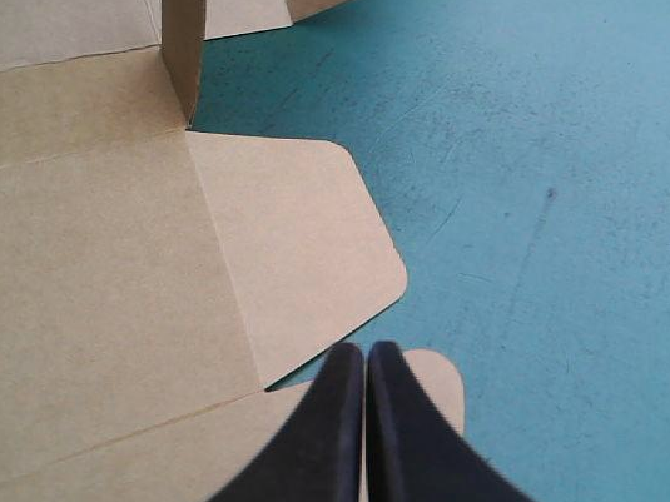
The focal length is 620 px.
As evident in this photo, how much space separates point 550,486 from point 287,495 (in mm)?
266

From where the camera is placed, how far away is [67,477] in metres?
0.28

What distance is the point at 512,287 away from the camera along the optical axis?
1.182 ft

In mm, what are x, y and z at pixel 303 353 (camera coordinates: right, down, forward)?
(-16, 53, 322)

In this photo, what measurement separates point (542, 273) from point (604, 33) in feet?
0.86

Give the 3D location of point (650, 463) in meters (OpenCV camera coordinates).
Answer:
(0.156, 0.105, 0.310)

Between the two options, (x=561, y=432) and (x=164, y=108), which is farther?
(x=164, y=108)

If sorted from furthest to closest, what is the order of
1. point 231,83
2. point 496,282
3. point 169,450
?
point 231,83, point 496,282, point 169,450

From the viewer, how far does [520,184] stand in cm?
40.5

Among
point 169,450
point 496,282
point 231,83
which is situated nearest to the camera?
point 169,450

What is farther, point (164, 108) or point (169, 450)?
point (164, 108)

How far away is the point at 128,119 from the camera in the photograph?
15.59 inches

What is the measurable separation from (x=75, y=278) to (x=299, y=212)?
127 mm

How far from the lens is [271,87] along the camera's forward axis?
1.425 feet

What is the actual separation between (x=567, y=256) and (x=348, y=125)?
0.17 m

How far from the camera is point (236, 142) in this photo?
39.9 cm

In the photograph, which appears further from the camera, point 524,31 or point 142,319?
point 524,31

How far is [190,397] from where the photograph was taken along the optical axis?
30.2 cm

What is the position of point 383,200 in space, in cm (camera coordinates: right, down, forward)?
(3.1, -3.2, 38.7)

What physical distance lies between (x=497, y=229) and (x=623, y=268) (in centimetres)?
7.8

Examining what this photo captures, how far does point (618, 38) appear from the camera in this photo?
506mm

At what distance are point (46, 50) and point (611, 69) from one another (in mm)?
416

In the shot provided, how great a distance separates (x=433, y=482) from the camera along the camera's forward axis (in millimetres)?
74
